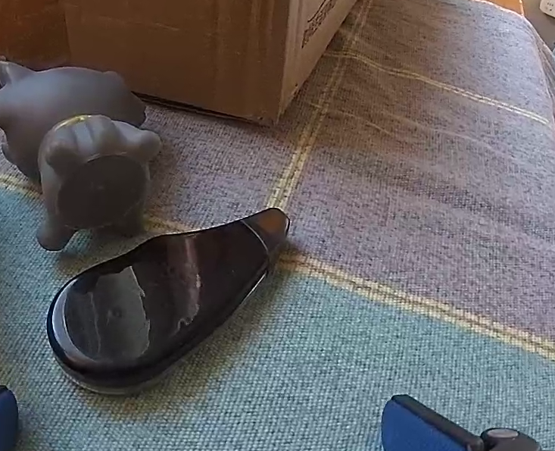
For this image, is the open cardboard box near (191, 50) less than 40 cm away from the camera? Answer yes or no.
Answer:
yes
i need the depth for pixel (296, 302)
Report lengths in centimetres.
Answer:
18.0 cm
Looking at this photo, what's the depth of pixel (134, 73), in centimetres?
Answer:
23.4 cm
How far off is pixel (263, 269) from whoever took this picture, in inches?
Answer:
6.9 in
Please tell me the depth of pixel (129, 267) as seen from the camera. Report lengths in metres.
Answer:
0.165 m
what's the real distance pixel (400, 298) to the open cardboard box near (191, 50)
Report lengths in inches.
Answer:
4.9 in
